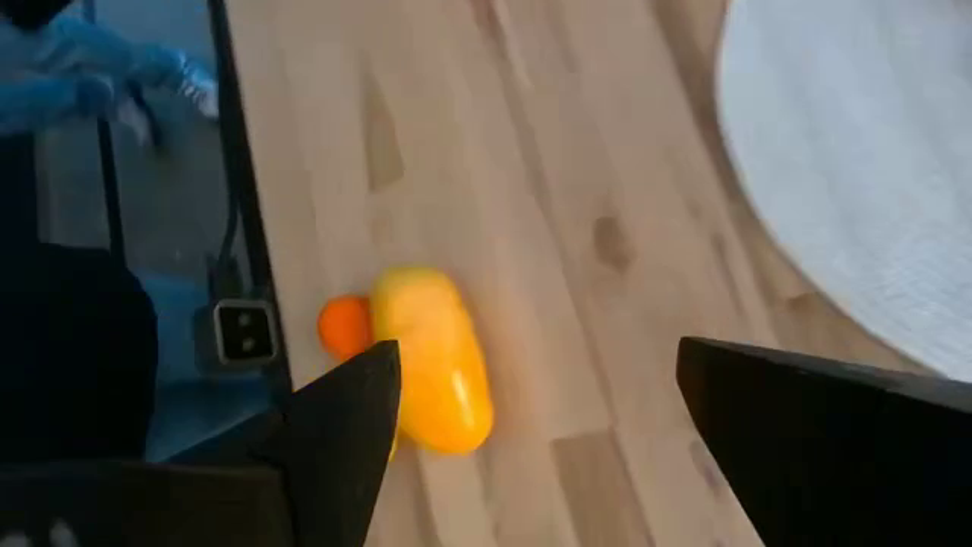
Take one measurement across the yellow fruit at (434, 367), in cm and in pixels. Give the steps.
Real span ≈ 10.6 cm
Edge pixels: (408, 267), (457, 454)
Apparent span = sqrt((457 - 408)^2 + (454 - 267)^2) = 193 px
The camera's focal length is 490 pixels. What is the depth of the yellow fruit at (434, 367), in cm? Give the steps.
Depth = focal length * real span / apparent span = 490 * 10.6 / 193 = 26.9 cm
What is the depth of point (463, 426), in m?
0.263
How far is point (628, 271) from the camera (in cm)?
27.9
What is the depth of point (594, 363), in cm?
28.2
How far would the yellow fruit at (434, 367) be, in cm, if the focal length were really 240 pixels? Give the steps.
Depth = focal length * real span / apparent span = 240 * 10.6 / 193 = 13.2 cm
